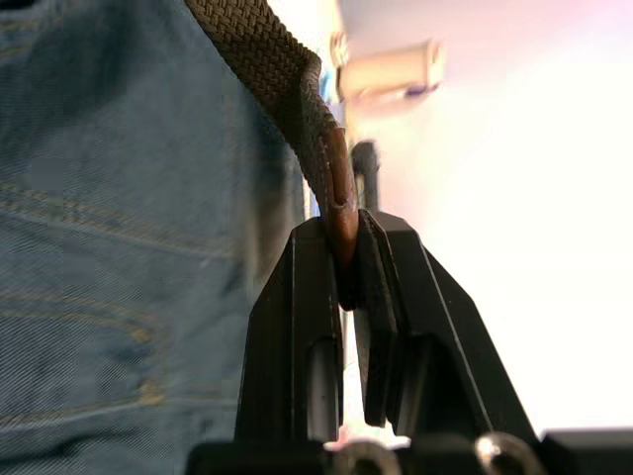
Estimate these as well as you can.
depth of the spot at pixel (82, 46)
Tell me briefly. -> The depth of the spot at pixel (82, 46) is 15.0 cm.
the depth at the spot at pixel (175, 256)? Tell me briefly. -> The camera is separated from the spot at pixel (175, 256) by 19.6 cm.
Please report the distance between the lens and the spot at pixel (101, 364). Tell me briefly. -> In camera coordinates, the spot at pixel (101, 364) has a depth of 14.9 cm.
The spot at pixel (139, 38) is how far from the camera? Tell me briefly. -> From where the picture was taken, the spot at pixel (139, 38) is about 18.1 cm away.
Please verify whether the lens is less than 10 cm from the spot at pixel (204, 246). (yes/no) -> No.
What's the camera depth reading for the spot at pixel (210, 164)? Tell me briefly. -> Looking through the camera, the spot at pixel (210, 164) is about 23.2 cm away.
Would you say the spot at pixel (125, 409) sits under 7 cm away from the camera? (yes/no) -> No.
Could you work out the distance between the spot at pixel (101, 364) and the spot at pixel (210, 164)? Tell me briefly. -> Straight-line distance, the spot at pixel (101, 364) to the spot at pixel (210, 164): 12.6 cm.
